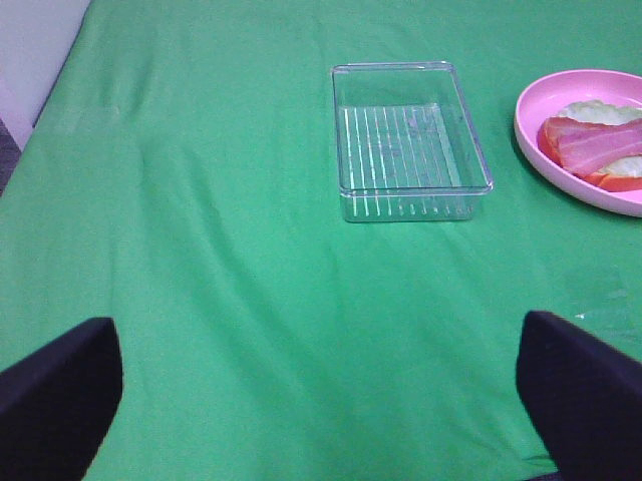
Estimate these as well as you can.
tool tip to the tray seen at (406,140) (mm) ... 442
